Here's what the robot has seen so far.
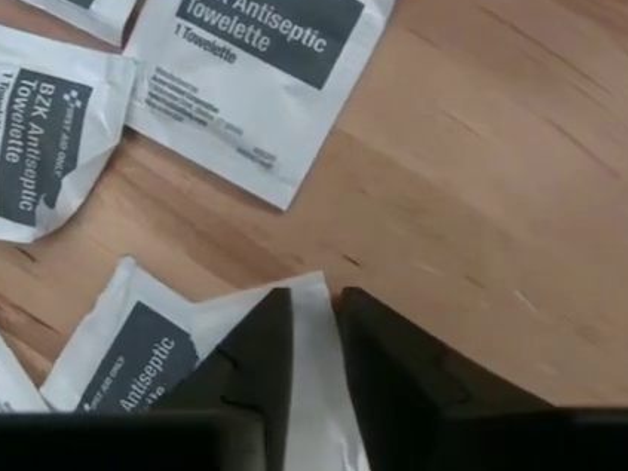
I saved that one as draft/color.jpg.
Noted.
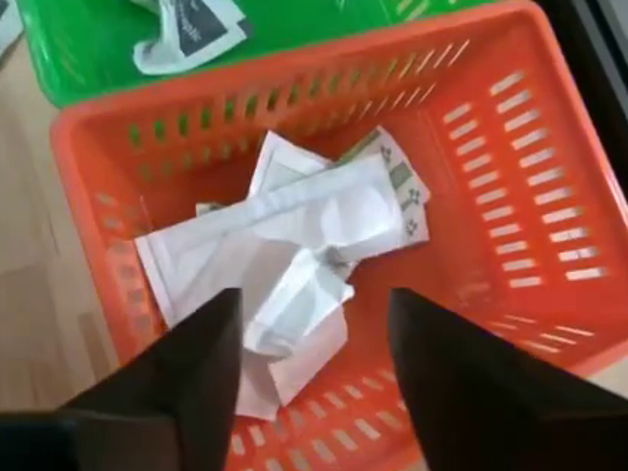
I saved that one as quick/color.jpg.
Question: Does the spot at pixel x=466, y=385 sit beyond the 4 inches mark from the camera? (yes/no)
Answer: no

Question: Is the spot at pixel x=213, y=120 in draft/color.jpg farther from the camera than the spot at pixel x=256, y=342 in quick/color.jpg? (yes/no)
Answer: no

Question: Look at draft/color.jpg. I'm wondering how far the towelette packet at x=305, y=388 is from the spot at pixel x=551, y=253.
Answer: 2.4 inches

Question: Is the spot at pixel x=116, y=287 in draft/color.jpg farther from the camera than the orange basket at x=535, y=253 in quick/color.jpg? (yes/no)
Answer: no

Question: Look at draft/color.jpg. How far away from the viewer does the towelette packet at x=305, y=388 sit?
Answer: 4.4 inches

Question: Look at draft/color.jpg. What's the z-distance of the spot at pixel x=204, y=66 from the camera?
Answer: 4.1 inches

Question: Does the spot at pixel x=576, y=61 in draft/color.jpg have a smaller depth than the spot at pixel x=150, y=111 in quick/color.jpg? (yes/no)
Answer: yes

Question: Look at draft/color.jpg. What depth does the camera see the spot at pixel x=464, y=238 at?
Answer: 4.1 inches

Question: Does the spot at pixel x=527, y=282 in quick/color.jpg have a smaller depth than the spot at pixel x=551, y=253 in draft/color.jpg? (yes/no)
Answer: no

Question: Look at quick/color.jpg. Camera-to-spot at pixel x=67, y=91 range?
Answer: 4.8 inches

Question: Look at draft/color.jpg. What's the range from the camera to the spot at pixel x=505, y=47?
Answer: 3.9 inches

